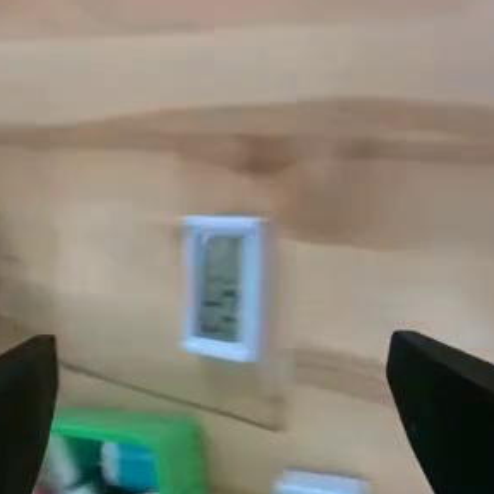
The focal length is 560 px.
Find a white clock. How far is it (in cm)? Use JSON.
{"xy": [223, 240], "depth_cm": 25.0}
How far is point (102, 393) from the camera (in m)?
0.309
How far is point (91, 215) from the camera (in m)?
0.299
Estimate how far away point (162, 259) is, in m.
0.281
